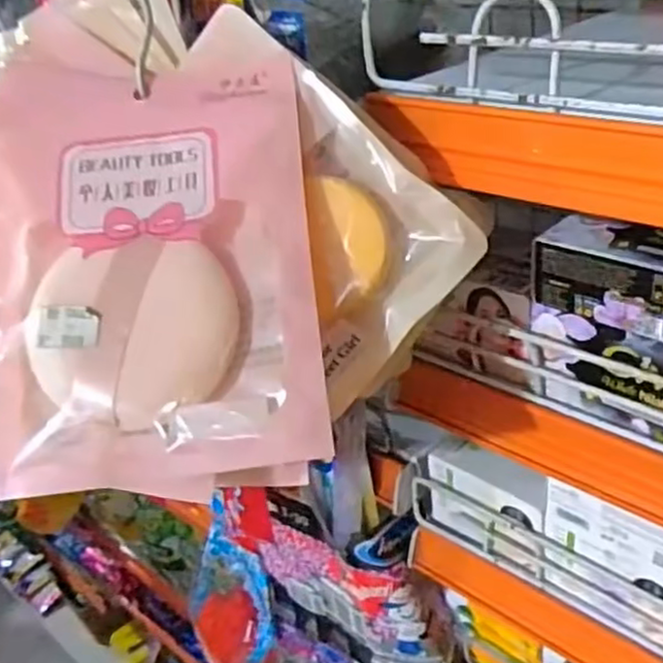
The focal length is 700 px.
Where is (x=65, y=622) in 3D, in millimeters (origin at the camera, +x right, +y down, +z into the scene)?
(-646, 729, 1800)

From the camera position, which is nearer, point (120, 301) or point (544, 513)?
point (120, 301)

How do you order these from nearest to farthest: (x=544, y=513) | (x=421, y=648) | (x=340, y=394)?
(x=340, y=394) → (x=544, y=513) → (x=421, y=648)

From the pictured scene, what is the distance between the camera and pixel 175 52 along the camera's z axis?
32.3 cm

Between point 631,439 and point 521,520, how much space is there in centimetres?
12.3

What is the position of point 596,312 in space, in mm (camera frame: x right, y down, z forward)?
(123, -8, 310)

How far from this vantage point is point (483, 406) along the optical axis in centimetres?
38.9

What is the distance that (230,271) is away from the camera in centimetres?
27.8

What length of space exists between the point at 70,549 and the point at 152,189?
57.53 inches

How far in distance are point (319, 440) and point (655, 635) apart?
261 mm

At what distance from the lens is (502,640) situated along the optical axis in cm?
50.9

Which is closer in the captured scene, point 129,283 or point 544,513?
point 129,283

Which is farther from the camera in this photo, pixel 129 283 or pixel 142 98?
pixel 142 98

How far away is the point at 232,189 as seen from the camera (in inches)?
11.24

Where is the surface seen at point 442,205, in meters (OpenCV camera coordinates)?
(0.048, -0.052, 0.293)

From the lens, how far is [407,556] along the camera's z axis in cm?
50.4

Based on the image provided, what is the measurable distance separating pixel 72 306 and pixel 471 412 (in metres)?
0.222

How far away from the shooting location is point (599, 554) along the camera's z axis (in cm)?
38.7

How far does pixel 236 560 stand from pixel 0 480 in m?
0.456

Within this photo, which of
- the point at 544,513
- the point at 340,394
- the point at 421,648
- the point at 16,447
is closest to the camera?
the point at 16,447

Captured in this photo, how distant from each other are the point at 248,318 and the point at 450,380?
0.553 ft

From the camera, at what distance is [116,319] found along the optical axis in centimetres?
27.1

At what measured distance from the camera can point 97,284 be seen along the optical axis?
27.6 centimetres
